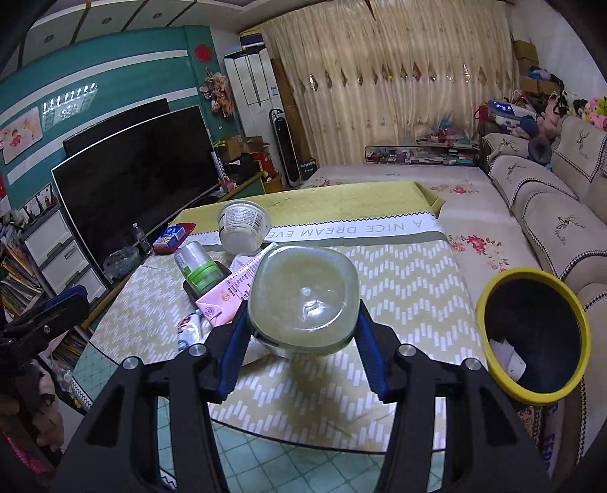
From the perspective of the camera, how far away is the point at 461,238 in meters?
1.075

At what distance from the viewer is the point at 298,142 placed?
2719mm

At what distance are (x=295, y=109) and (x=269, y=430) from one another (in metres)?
3.158

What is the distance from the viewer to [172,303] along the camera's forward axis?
1.100 feet

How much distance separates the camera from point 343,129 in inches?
104.58

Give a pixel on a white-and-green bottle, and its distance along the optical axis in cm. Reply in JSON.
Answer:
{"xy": [198, 267], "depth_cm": 30.3}

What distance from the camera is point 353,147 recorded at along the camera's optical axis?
2748 millimetres

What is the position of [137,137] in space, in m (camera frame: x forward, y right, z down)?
(1.386, -1.332, -0.897)

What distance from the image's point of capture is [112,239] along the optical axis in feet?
4.291

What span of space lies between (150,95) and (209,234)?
213.9 centimetres

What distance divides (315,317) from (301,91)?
3.155 metres

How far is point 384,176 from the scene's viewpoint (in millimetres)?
2024

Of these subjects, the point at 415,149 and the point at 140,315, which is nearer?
the point at 140,315

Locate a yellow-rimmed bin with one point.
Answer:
(531,334)

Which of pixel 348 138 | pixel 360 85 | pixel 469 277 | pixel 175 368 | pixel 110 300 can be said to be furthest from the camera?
pixel 348 138

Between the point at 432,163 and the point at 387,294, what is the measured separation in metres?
2.390

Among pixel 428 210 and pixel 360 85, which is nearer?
pixel 428 210

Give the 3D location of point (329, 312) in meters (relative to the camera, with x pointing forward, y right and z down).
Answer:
(0.097, 0.012, 0.028)

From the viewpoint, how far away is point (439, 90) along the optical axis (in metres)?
1.855

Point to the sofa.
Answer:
(550,205)
